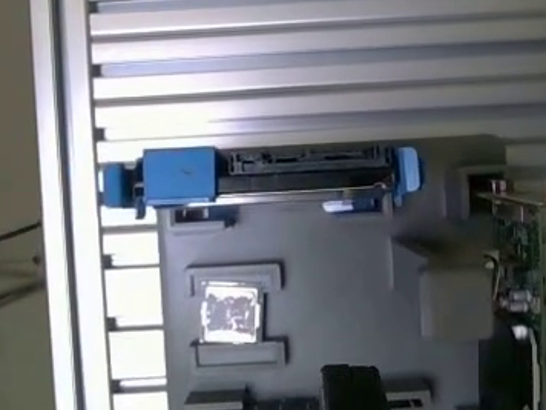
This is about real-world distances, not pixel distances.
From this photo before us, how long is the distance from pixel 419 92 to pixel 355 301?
13.5cm

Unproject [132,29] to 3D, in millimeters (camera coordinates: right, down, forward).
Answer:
(-87, -109, 381)

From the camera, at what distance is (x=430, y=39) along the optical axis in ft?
1.22

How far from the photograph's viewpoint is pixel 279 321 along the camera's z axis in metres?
0.37

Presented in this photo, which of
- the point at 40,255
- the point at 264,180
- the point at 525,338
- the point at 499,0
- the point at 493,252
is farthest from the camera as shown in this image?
the point at 40,255

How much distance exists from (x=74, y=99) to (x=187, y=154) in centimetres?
19.3

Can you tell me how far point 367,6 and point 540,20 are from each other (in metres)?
0.11

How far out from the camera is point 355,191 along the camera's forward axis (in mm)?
226

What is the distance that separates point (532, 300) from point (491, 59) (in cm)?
15.7

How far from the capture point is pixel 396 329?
14.56 inches

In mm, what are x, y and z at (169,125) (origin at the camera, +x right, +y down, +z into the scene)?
(-64, -50, 382)

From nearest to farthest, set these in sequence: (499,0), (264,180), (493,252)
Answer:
(264,180) → (493,252) → (499,0)

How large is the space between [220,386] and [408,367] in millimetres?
117

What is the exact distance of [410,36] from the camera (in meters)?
0.37

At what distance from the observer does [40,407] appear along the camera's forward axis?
1.21 metres

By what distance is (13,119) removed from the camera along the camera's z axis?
1.19 metres

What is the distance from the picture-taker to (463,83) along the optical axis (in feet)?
1.22

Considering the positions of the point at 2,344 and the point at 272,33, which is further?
the point at 2,344

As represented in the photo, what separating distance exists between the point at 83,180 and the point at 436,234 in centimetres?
22.1

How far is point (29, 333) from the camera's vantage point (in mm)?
1208

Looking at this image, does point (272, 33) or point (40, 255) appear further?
point (40, 255)

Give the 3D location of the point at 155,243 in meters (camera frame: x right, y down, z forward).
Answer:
(-0.073, 0.024, 0.384)
